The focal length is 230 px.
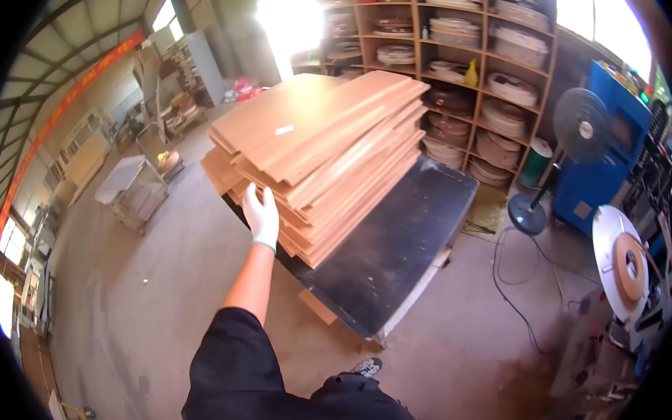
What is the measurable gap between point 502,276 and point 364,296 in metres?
1.339

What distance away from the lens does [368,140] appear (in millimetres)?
790

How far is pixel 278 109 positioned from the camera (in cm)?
93.3

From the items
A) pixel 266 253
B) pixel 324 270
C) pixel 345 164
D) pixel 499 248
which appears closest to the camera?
pixel 266 253

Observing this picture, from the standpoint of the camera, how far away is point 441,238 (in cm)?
87.2

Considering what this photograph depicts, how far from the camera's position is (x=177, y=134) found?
3.199 metres

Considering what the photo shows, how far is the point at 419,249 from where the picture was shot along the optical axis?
0.855 m

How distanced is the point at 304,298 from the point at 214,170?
0.887 metres

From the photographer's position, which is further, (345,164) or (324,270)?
(324,270)

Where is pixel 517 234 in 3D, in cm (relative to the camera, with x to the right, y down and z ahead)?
(150.2, 21.1, 148.0)

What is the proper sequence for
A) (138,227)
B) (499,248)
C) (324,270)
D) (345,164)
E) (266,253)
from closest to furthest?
(266,253)
(345,164)
(324,270)
(499,248)
(138,227)

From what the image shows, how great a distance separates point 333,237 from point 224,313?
585mm

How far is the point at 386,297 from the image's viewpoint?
2.498 ft

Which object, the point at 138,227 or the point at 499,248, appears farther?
the point at 138,227

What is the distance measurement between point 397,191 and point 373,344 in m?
0.944

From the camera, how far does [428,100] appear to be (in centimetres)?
145.5

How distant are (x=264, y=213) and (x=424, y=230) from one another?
2.167 ft

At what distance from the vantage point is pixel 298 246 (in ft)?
2.685

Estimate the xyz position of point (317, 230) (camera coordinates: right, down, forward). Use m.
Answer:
(-0.065, 0.071, 0.822)

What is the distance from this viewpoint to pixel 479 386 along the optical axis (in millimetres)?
978

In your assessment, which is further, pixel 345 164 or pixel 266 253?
pixel 345 164

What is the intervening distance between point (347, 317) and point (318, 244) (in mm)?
283

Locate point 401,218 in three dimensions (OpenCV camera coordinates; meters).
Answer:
(0.282, 0.037, 0.967)
